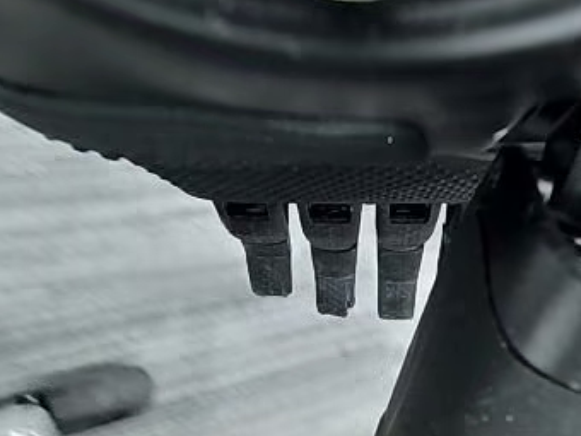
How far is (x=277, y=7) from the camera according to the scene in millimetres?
50

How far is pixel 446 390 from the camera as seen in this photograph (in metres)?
0.056

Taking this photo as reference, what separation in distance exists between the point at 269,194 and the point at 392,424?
1.97 inches

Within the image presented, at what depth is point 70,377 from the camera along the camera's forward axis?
0.570 metres

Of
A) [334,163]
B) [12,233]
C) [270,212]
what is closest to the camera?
[334,163]

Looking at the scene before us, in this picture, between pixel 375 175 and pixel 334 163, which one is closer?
pixel 334 163

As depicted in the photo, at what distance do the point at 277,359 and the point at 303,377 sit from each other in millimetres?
44

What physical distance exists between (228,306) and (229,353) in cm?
5.6

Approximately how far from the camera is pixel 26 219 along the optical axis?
58.2cm

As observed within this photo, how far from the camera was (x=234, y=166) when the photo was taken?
0.086m

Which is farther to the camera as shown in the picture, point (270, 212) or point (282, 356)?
point (282, 356)

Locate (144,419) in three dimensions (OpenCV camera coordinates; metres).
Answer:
(-0.161, 0.226, 0.590)

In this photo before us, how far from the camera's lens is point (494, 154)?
6.0 centimetres

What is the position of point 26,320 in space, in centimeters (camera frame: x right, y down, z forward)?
(-26.0, 10.6, 56.6)

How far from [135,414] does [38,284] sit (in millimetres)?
168

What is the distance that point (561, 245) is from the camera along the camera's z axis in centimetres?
4.6

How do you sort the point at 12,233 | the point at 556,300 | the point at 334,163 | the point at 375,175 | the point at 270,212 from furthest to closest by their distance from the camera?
1. the point at 12,233
2. the point at 270,212
3. the point at 375,175
4. the point at 334,163
5. the point at 556,300

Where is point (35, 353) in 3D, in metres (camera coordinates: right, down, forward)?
(-0.254, 0.139, 0.564)

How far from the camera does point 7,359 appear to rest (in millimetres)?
555

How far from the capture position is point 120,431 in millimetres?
579

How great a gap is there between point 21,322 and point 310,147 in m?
0.581

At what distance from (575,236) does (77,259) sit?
595 millimetres

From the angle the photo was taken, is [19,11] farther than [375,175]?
No
